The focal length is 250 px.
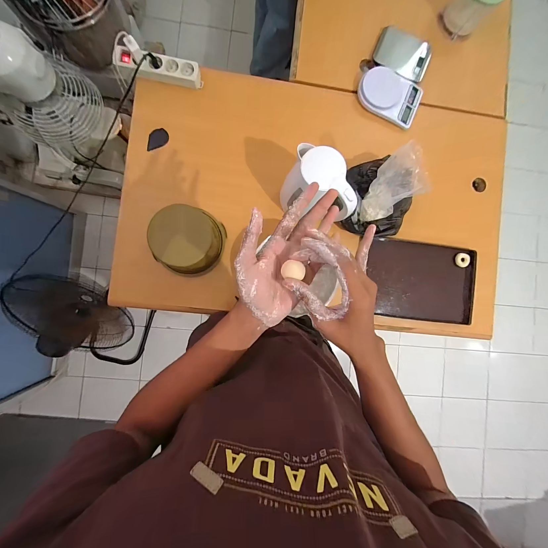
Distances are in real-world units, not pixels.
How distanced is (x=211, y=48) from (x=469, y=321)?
191.4 cm

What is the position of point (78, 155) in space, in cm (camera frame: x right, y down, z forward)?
(-89.5, -54.2, 116.5)

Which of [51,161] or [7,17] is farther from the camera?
[51,161]

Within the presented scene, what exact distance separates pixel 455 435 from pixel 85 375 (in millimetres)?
2261

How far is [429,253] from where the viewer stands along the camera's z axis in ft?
2.818

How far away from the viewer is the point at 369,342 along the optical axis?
31.7 cm

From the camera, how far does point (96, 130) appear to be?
1.056m

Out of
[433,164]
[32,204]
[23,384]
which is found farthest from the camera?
[23,384]

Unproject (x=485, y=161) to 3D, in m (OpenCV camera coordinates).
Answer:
(0.678, -0.359, 0.814)

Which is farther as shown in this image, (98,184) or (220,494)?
(98,184)

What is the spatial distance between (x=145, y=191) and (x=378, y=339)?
70.6cm

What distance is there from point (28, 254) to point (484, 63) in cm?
188.4

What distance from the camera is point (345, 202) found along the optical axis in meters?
0.593

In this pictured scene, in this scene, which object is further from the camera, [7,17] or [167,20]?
[167,20]

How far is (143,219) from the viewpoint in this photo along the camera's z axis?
715 mm

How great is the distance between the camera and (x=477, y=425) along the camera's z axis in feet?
5.173

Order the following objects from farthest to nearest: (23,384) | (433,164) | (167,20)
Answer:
(167,20), (23,384), (433,164)

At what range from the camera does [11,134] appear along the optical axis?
1.236m

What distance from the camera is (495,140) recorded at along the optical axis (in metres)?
0.794

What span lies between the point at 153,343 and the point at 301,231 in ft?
4.427

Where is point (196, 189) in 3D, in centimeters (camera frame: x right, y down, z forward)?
(-23.3, -25.6, 76.7)

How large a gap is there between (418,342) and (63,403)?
212.1cm

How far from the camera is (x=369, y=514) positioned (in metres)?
0.188
